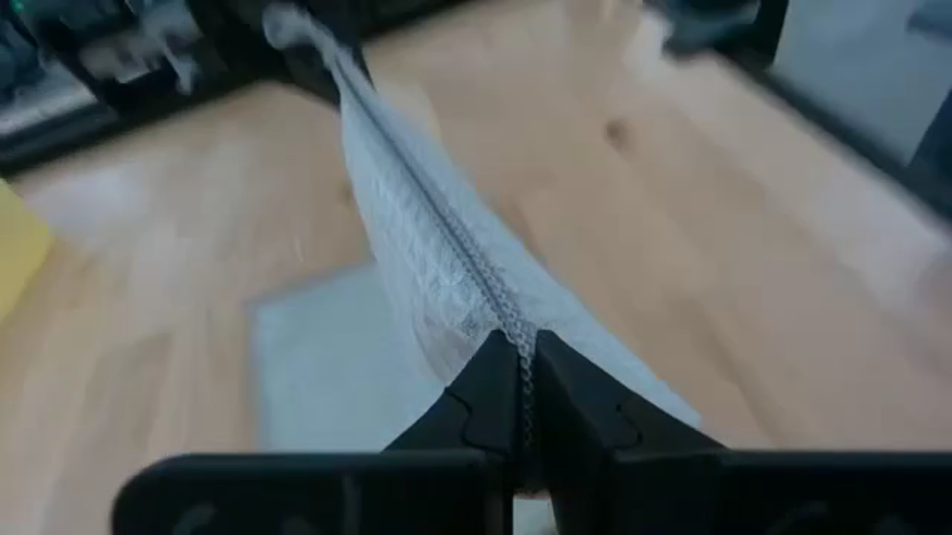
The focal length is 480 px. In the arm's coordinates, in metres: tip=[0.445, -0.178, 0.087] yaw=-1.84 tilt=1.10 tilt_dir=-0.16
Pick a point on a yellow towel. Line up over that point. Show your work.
Yellow towel: pixel (24, 232)
Going straight down, the gripper lands at: (562, 488)
Error right in the picture ≈ -0.368 m
Error up in the picture ≈ 0.198 m
Picture right, in the arm's axes = (cos(yaw), sin(yaw)) = (cos(-1.84), sin(-1.84)) = (-0.266, -0.964)
Picture up, in the arm's axes = (-sin(yaw), cos(yaw)) = (0.964, -0.266)
Move = error right × picture right + error up × picture up = -0.368 × (-0.266, -0.964) + 0.198 × (0.964, -0.266) = (0.289, 0.302) m
Target = tip + move = (0.445, -0.178) + (0.289, 0.302) = (0.734, 0.124) m
Length of the move = √(0.289² + 0.302²) = 0.418 m
Lined up before moving (within 0.02 m)? 0.418 ≥ 0.02, so no
